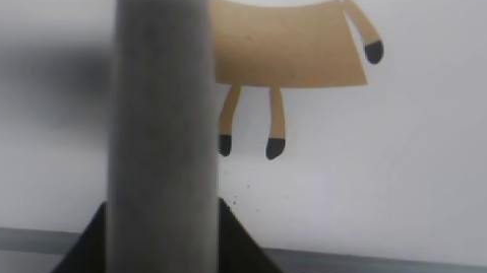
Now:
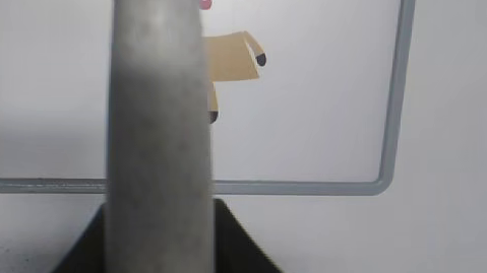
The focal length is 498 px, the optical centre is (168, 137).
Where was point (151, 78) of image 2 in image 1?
moved
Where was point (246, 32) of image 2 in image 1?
[349, 2]
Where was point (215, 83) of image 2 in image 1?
[284, 91]
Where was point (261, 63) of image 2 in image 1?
[374, 58]
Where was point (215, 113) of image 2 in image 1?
[280, 141]
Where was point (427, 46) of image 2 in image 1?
out of view
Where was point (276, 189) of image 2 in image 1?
[378, 267]
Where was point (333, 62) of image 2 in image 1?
out of view
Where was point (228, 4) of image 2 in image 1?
out of view
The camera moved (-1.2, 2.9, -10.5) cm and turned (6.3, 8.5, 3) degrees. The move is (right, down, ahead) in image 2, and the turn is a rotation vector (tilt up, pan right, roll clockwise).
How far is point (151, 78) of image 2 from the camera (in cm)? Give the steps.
Match in image 1: it moved, so can't triangulate
Depth by eye ≈ 7.9 cm
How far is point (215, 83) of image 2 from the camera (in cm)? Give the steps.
Match in image 1: (284, 91)
Lens distortion: small
Corrected for the turn = (284, 91) rotated by (-6.3, -8.5, -3) degrees = (207, 142)
Disparity in y = 142 − 83 = 59 px
Pixels from centre = 142 − 137 = 5 px
Depth = (focal length × move down − pixels from centre × move ahead) / disparity = (498 × 2.9 − 5 × (-10.5)) / 59 = (1444.2 − (-52.5)) / 59 = 1496.7 / 59 = 25.4 cm
